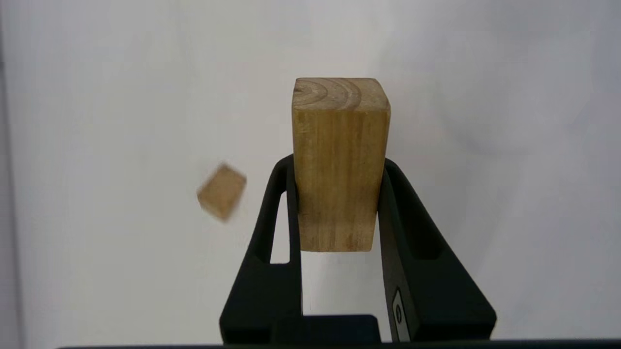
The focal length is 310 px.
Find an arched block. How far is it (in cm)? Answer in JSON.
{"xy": [340, 165], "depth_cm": 10.2}
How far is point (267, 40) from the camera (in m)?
0.229
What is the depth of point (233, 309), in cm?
6.6
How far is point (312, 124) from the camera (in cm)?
9.5
